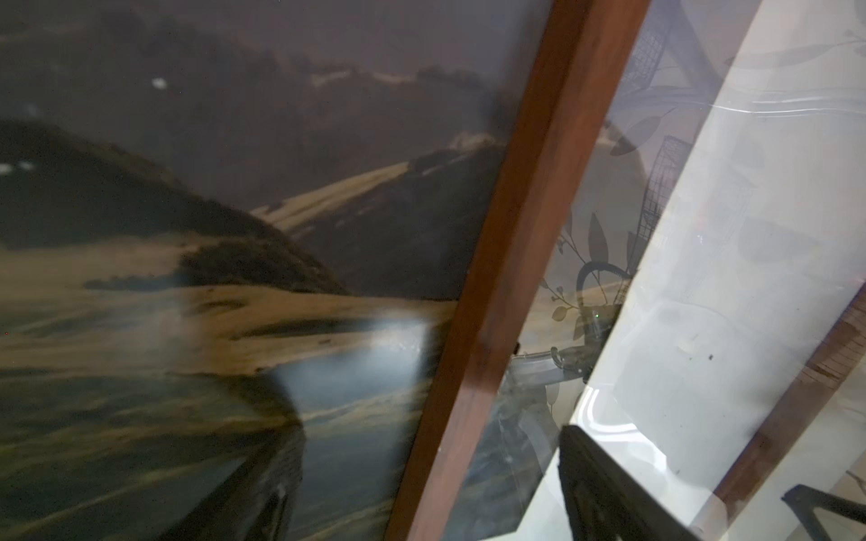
Question: left/right distance from the fingertips to the bar near 515,235
Answer in a sentence.
Answer: The arm's lateral step to align the jaws with the bar near 515,235 is 2.5 centimeters to the right.

Question: In the gripper's frame of reference, is the bar near 515,235 up or down from the jaws' axis, and how much? Answer in a sentence.
Answer: Measured in the wrist cam image, the bar near 515,235's vertical distance from the end effector's aim line is 5.7 centimeters up.

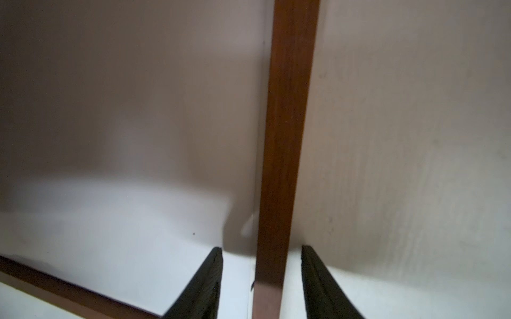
Question: left/right distance from the fingertips to the white sheet near 124,234
Answer in a sentence.
Answer: The arm's lateral step to align the jaws with the white sheet near 124,234 is 8.9 centimeters to the left.

